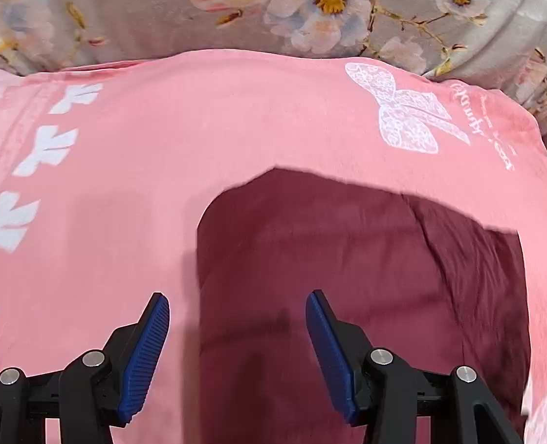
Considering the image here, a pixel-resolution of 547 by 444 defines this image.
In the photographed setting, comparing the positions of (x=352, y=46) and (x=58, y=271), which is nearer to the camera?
(x=58, y=271)

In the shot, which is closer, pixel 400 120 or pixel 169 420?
pixel 169 420

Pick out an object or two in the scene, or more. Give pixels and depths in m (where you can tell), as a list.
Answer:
- pink blanket (139, 170): 0.357 m
- dark maroon padded jacket (360, 310)

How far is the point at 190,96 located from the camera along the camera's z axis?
0.44 m

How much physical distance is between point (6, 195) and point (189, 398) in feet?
1.23

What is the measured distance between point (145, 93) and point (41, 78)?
27.7cm

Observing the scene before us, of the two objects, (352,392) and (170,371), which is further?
(170,371)

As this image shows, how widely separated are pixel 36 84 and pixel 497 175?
0.90m

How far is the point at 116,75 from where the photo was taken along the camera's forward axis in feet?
1.59

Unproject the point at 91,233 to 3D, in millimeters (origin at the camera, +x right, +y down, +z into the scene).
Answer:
(-201, 13, 293)

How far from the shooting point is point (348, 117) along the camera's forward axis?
0.45m

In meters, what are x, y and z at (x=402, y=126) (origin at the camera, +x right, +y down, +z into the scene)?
(0.218, -0.158, 0.457)

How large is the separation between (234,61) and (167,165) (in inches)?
10.87

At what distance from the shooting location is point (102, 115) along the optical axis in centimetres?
41.9

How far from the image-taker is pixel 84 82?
0.47 meters

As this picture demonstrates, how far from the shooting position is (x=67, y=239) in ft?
0.94

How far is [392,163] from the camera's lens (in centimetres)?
40.1

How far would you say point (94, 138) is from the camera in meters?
0.39
